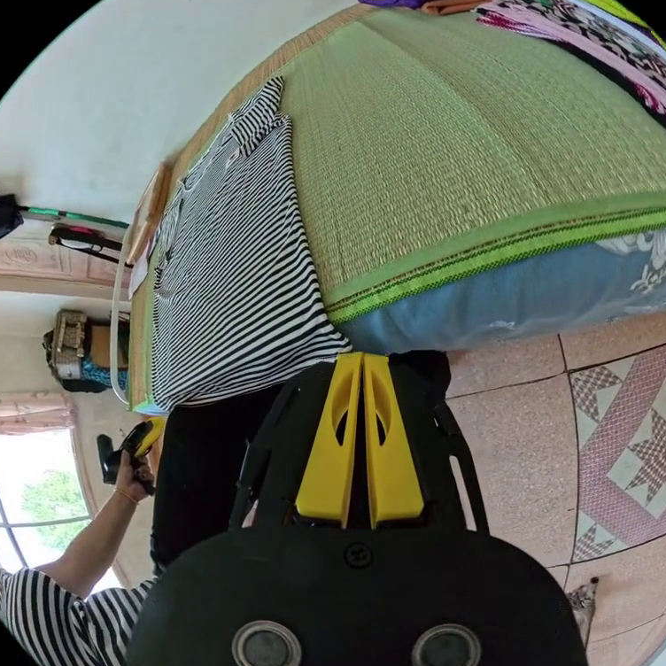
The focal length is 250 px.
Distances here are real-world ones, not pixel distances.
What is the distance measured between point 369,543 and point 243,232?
0.425 meters

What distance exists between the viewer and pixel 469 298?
0.601 feet

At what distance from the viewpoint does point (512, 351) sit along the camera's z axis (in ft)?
1.961

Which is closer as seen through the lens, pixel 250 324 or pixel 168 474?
pixel 250 324

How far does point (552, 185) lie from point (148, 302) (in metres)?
1.095

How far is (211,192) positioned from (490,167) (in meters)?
0.610

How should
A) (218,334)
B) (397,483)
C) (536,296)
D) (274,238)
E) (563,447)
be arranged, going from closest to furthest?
(397,483) < (536,296) < (274,238) < (218,334) < (563,447)

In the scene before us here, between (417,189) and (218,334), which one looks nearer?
(417,189)

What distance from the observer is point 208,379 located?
409 mm

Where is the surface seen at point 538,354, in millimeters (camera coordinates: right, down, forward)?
(577, 46, 549)

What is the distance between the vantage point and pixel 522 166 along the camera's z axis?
0.139 metres

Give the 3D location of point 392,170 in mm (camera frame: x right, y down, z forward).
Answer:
(56, -167, 221)

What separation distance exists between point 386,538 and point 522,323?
0.794 ft

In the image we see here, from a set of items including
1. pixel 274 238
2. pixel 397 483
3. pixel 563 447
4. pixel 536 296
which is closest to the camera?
pixel 397 483

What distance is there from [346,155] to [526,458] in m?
0.835

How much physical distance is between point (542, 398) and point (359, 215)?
696 mm

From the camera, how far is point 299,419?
0.081m

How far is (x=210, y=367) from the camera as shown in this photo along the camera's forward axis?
0.393 m

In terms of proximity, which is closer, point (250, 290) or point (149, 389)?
point (250, 290)

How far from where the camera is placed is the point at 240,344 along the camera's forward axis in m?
0.331

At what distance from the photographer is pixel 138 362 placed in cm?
83.8

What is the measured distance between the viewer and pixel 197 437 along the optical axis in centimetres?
45.1

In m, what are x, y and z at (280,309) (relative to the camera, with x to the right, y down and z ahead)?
(-0.061, -0.028, 0.284)
